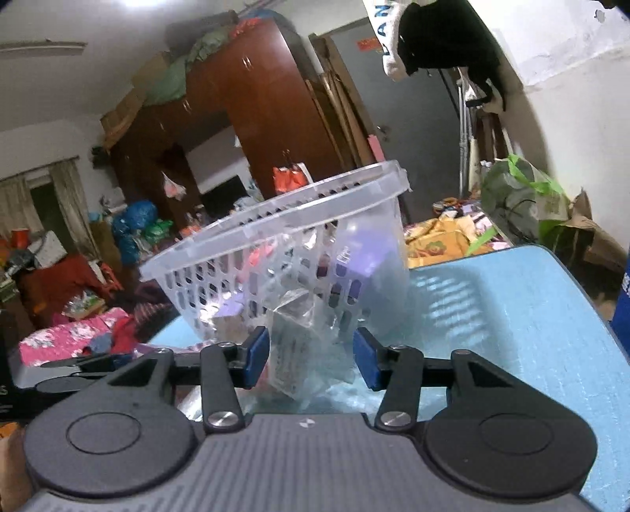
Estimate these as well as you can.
**How far away from the viewer does the wardrobe near (252, 130) sit? Tell me briefly.**
Around 237 centimeters.

**How far are the wardrobe near (252, 130) and the spot at pixel (156, 125) from each other? Tell me briefly.**
About 125 centimeters, straight-line.

**Which sits closer to the camera, the spot at pixel (156, 125) or the spot at pixel (182, 46), in this frame? Tell me briefly.**
Looks like the spot at pixel (182, 46).

